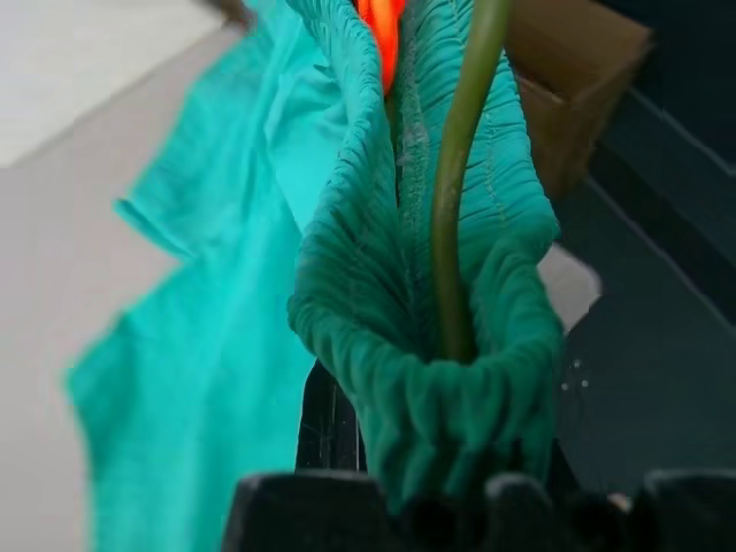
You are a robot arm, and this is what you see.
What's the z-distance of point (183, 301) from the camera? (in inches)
Roughly 11.5 in from the viewpoint.
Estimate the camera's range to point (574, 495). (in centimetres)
Estimated at 6.1 cm.
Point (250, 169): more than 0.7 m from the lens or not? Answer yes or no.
No.
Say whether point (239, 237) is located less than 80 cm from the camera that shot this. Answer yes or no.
Yes.
